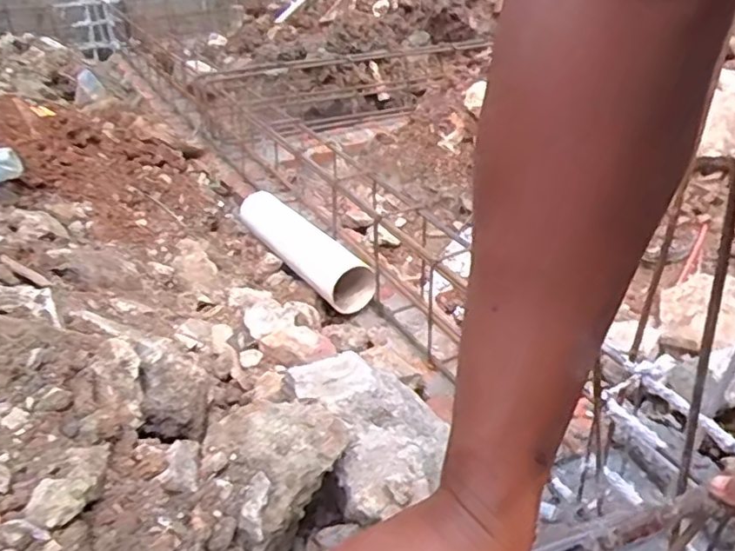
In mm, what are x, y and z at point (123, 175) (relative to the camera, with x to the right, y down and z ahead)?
(-469, -193, 1209)

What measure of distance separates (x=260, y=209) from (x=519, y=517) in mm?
1039

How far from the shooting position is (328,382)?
0.710 meters

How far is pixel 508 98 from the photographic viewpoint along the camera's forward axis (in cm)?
26.5

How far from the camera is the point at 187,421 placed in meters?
0.596

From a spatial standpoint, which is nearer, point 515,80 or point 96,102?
point 515,80

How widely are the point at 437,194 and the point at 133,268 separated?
0.644 metres

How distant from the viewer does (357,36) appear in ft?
6.049

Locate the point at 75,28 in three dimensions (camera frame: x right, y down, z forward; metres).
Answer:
(-1.152, -0.976, 2.473)

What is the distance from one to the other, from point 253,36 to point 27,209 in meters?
1.414

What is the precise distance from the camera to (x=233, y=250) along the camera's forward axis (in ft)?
4.028

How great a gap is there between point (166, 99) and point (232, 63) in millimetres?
370

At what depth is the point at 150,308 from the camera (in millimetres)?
965

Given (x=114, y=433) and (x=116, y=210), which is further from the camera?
(x=116, y=210)

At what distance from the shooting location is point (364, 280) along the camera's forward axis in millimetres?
1052

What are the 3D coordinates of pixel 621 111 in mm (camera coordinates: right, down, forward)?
(98, -64, 248)

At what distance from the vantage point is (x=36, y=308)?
2.175 ft

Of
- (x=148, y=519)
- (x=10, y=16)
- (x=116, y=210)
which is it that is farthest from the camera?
(x=10, y=16)

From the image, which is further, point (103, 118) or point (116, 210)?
point (103, 118)

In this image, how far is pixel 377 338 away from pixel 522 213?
76.3 cm

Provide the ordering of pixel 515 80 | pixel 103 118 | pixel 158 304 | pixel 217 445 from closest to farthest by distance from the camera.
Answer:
pixel 515 80
pixel 217 445
pixel 158 304
pixel 103 118

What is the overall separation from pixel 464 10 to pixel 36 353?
1.807 meters

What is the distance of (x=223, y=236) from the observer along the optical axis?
49.54 inches
